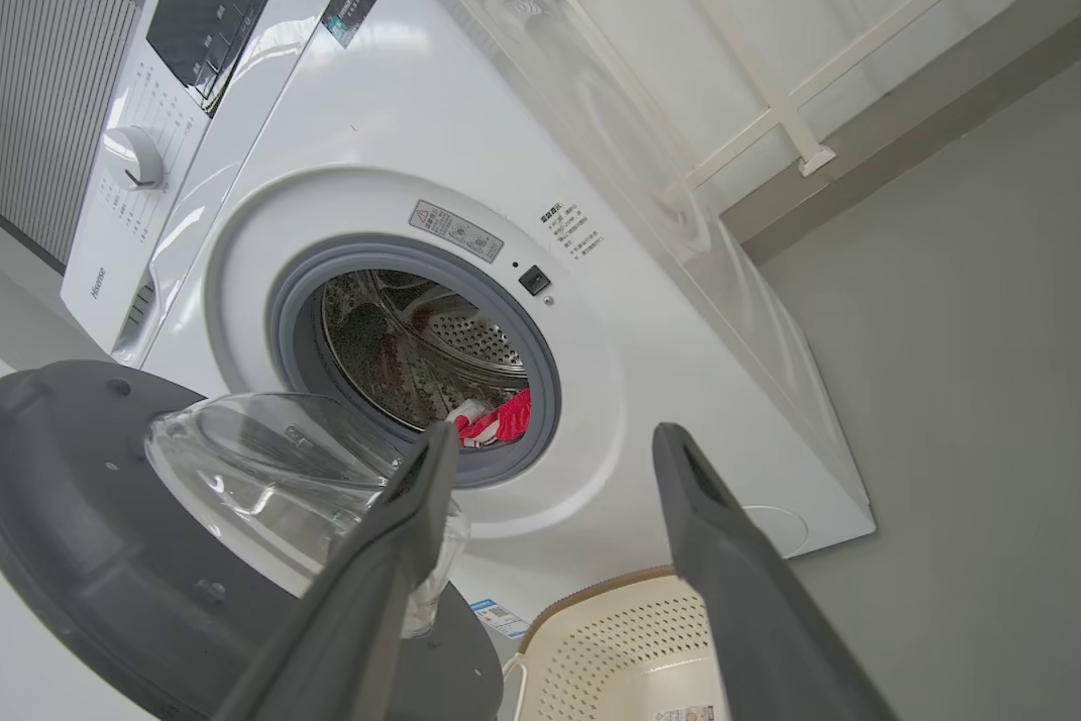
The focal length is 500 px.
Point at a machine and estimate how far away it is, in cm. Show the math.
Position in the image: (399, 232)
Edges: (136, 37), (851, 537)
Size in the image = sqrt((851 - 136)^2 + (537 - 37)^2) = 872 px
Physical size: about 79.3 cm
Distance from the camera = focal length * physical size / size in the image = 500 * 79.3 / 872 = 45.5 cm
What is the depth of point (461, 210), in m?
0.412
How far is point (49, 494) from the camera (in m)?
0.248
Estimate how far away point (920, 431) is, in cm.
57.5
